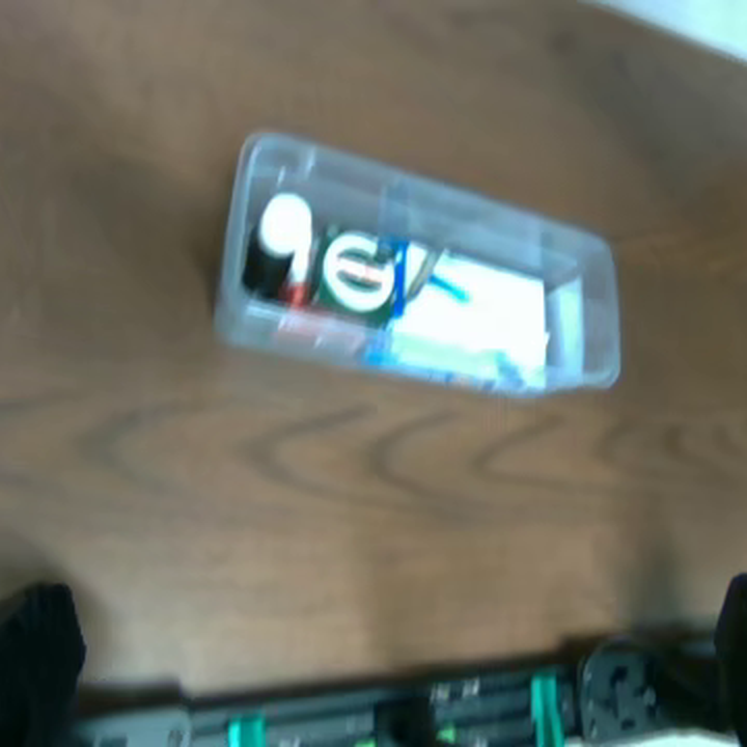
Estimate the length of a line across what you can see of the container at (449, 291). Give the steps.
Physical size ≈ 15.1 cm
Edge pixels: (407, 375), (445, 186)
Apparent size = √((445 − 407)² + (375 − 186)²) = 193 px
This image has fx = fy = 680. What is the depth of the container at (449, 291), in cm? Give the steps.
Distance from the camera = focal length × physical size ÷ apparent size = 680 × 15.1 ÷ 193 = 53.2 cm
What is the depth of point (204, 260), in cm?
51.8
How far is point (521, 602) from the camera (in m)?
0.55
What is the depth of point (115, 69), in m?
0.53
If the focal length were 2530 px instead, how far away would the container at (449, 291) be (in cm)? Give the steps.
Distance from the camera = focal length × physical size ÷ apparent size = 2530 × 15.1 ÷ 193 = 197.9 cm
